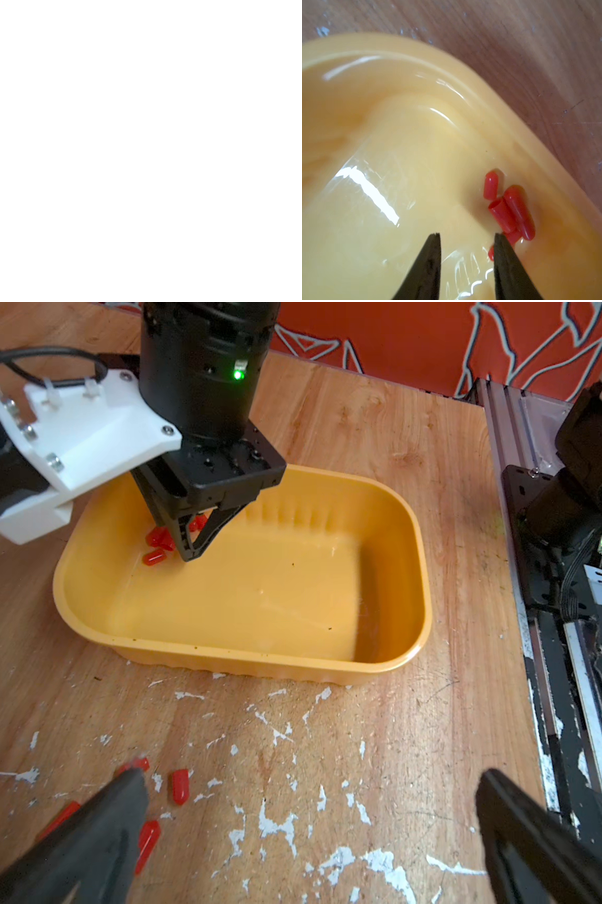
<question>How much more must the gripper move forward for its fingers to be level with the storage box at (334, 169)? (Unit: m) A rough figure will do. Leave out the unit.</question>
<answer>0.03</answer>
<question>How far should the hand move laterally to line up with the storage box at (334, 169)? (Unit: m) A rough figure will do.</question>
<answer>left by 0.09</answer>
